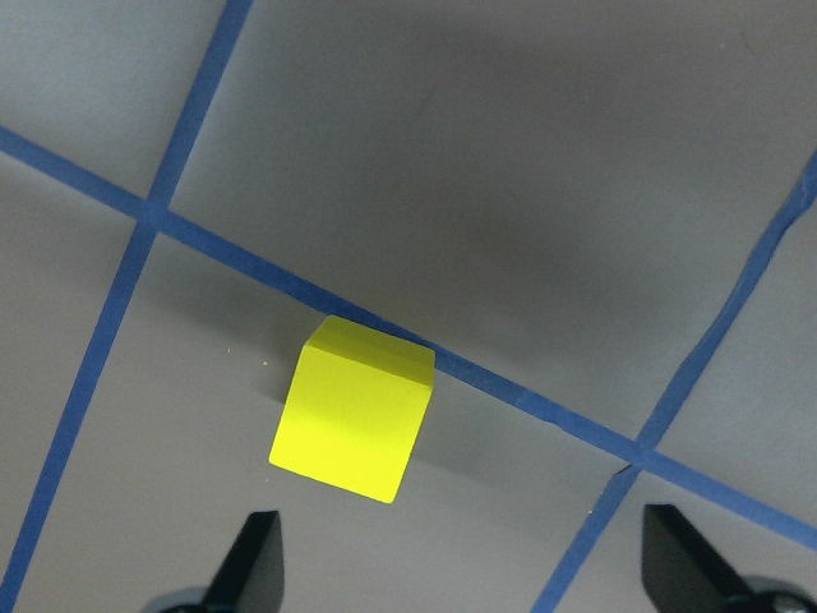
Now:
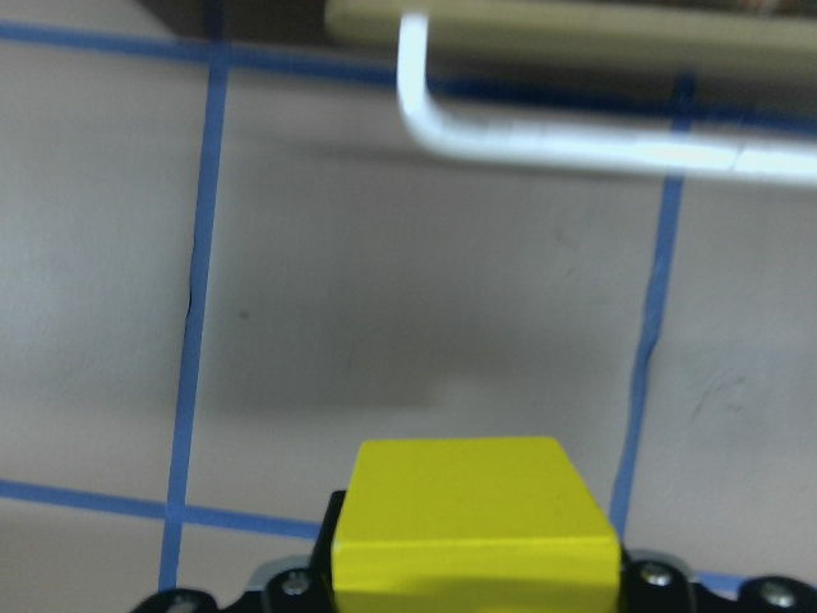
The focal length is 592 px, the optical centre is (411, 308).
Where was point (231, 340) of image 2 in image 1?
[285, 19]
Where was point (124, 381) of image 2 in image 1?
[135, 27]
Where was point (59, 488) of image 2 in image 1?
[20, 138]
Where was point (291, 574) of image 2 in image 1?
on the gripper
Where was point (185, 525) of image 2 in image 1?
[160, 237]
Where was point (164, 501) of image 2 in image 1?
[142, 196]
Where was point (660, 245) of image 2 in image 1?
out of view
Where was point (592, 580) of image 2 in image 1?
moved
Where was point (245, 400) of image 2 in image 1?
[278, 105]
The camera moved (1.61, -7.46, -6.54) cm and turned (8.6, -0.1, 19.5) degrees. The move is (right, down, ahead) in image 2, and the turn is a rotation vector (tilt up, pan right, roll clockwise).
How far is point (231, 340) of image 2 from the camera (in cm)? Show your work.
Match in image 1: (285, 19)
Lens distortion: small
Without the rotation = (285, 19) rotated by (-8.6, 0.1, -19.5) degrees = (223, 175)
Parallax in y = 175 - 340 = -165 px
Pixels from centre = 175 - 308 = -133 px
Depth = (focal length * move down - pixels from centre * move ahead) / parallax = (592 * (-7.46) - (-133) * (-6.54)) / (-165) = (-4416.32 - 869.82) / (-165) = -5286.14 / (-165) = 32.0 cm
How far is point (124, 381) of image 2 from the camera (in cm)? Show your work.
Match in image 1: (135, 27)
Lens distortion: small
Without the rotation = (135, 27) rotated by (-8.6, 0.1, -19.5) degrees = (89, 228)
Parallax in y = 228 - 381 = -153 px
Pixels from centre = 228 - 308 = -80 px
Depth = (focal length * move down - pixels from centre * move ahead) / parallax = (592 * (-7.46) - (-80) * (-6.54)) / (-153) = (-4416.32 - 523.2) / (-153) = -4939.52 / (-153) = 32.3 cm
